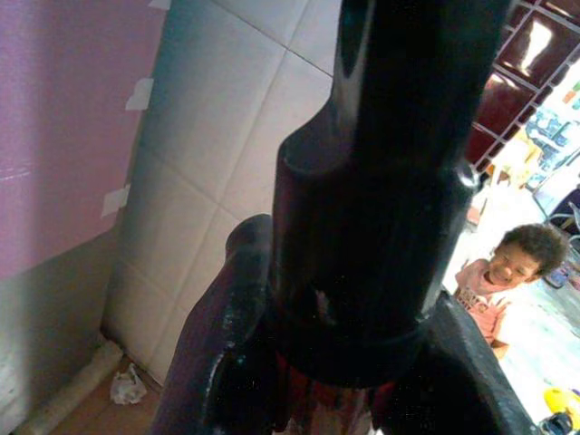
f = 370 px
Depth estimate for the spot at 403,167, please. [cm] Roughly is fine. Depth: 5 centimetres.
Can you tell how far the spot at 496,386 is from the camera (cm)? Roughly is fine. Close to 5 centimetres.
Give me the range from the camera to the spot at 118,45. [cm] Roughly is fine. The camera is 30 centimetres from the spot at 118,45.
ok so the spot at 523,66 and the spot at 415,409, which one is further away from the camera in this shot The spot at 523,66, it's more distant.
